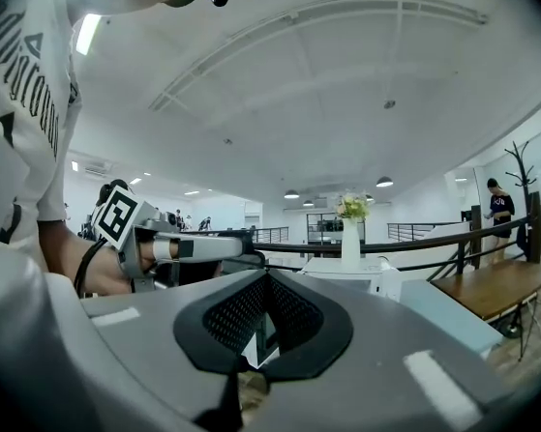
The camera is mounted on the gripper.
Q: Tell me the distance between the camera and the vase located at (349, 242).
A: 2 feet
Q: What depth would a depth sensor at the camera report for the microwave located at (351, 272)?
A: 2 feet
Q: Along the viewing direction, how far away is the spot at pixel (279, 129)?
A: 10 feet
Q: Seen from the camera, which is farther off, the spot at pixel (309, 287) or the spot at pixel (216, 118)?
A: the spot at pixel (216, 118)
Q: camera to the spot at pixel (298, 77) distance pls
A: 6 feet
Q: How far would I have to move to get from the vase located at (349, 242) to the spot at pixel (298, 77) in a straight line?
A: 9 feet
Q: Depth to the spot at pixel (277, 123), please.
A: 9 feet
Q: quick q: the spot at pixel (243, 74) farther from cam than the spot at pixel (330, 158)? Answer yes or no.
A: no
